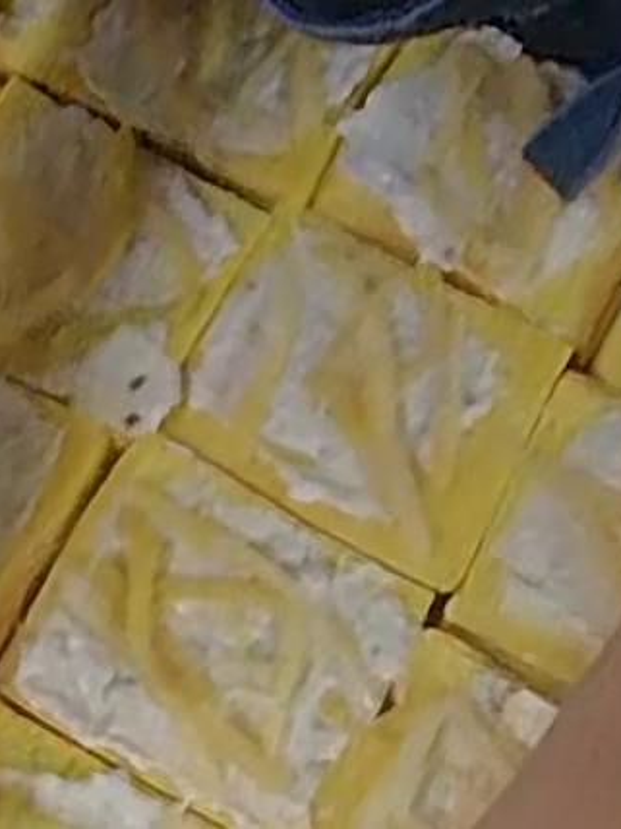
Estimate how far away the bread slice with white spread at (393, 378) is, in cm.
39.5
